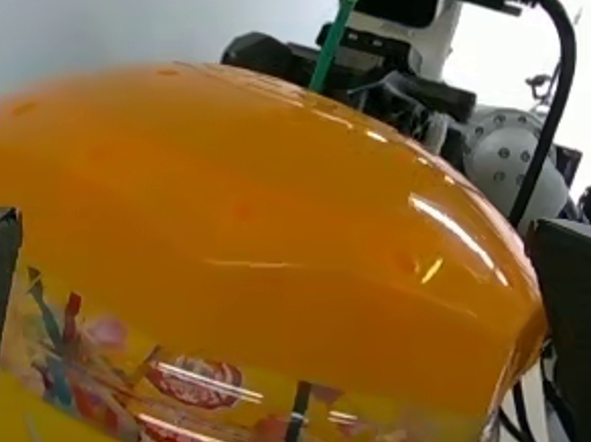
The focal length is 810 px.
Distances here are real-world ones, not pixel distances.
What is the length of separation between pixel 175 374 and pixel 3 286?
4.6 centimetres

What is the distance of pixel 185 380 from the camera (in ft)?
0.44

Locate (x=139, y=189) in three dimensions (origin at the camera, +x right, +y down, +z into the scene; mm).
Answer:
(-26, -5, 134)

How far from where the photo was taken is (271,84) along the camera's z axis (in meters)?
0.17

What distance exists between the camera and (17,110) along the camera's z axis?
153 millimetres

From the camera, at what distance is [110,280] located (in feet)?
0.44

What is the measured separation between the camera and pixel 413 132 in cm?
30.8

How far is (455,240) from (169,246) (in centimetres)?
5.1

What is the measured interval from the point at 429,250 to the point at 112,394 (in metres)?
0.06

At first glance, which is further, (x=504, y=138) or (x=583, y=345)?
(x=504, y=138)

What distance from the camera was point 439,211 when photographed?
0.490 ft

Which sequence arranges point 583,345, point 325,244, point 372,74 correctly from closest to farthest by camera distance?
point 583,345, point 325,244, point 372,74

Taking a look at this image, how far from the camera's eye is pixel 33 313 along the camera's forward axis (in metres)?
0.14

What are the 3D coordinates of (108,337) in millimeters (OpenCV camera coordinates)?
(-32, 20, 136)

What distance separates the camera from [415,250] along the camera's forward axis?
0.14 metres

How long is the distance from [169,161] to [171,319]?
1.07 inches

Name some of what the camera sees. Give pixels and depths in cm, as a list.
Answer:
- jar [218,307]: 13.1 cm

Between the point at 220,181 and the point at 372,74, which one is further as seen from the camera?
the point at 372,74
